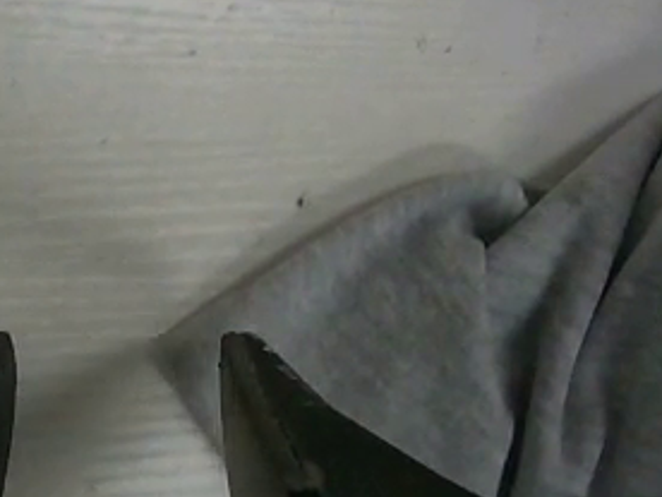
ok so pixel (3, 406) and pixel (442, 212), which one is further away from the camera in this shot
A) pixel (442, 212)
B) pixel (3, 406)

A

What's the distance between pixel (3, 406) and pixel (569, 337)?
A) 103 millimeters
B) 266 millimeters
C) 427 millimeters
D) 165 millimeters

A

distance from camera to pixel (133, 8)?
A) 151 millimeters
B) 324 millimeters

A

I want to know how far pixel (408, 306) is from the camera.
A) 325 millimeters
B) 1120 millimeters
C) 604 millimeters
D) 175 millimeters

D

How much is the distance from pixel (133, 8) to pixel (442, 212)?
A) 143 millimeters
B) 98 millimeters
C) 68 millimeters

C

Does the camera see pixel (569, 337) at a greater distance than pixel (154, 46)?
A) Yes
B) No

A

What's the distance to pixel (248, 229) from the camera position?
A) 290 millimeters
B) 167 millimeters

B

